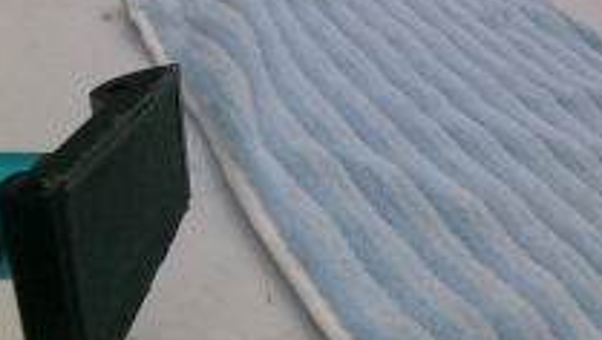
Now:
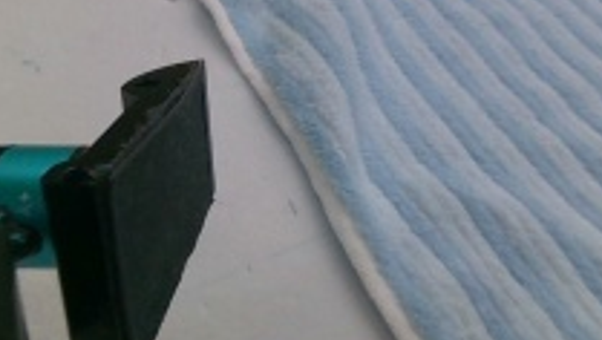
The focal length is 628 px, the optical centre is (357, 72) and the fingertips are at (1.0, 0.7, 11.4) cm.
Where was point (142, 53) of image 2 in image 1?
[75, 57]
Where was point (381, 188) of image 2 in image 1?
[273, 153]
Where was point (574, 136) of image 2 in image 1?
[451, 123]
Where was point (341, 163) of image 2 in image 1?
[238, 130]
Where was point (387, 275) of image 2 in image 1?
[273, 216]
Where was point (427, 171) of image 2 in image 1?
[316, 143]
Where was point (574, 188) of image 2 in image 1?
[447, 159]
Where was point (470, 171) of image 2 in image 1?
[355, 145]
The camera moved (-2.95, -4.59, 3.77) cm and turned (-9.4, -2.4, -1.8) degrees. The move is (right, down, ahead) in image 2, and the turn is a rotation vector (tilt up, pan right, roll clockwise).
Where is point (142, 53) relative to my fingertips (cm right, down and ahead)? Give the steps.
Match in image 1: (75, 57)
Lens distortion: small
Without the rotation = (75, 57) rotated by (9.4, 2.4, 1.8) degrees = (103, -55)
Parallax in y = -55 - 53 = -108 px
Pixels from centre = -55 - 72 = -127 px
Depth = (focal length × move down - pixels from centre × move ahead) / parallax = (628 × (-4.59) - (-127) × 3.77) / (-108) = (-2882.52 - (-478.79)) / (-108) = -2403.73 / (-108) = 22.3 cm
Right of the camera = (x - centre x) × depth / focal length = (142 - 357) × 22.3 / 628 = -7.6 cm
Down from the camera = (y - centre y) × depth / focal length = (53 - 72) × 22.3 / 628 = -0.7 cm
From the fingertips = (right, down, depth) - fingertips = (-7.6, -0.7, 22.3) - (1.0, 0.7, 11.4) = (-8.6, -1.4, 10.9) cm
Between the fingers? no
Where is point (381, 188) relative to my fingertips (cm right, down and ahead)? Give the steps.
Match in image 1: (273, 153)
Lens distortion: small
Without the rotation = (273, 153) rotated by (9.4, 2.4, 1.8) degrees = (299, 47)
Parallax in y = 47 - 188 = -141 px
Pixels from centre = 47 - 72 = -25 px
Depth = (focal length × move down - pixels from centre × move ahead) / parallax = (628 × (-4.59) - (-25) × 3.77) / (-141) = (-2882.52 - (-94.25)) / (-141) = -2788.27 / (-141) = 19.8 cm
Right of the camera = (x - centre x) × depth / focal length = (381 - 357) × 19.8 / 628 = 0.8 cm
Down from the camera = (y - centre y) × depth / focal length = (188 - 72) × 19.8 / 628 = 3.7 cm
From the fingertips = (right, down, depth) - fingertips = (0.8, 3.7, 19.8) - (1.0, 0.7, 11.4) = (-0.2, 3.0, 8.4) cm
Between the fingers? no
